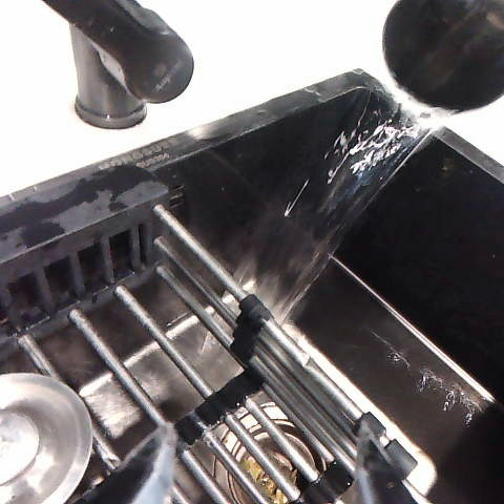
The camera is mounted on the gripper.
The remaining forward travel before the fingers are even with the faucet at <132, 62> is 20.2 cm.
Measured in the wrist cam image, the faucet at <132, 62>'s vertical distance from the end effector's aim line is 4.5 cm up.
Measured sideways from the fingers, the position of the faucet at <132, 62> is 8.6 cm to the left.
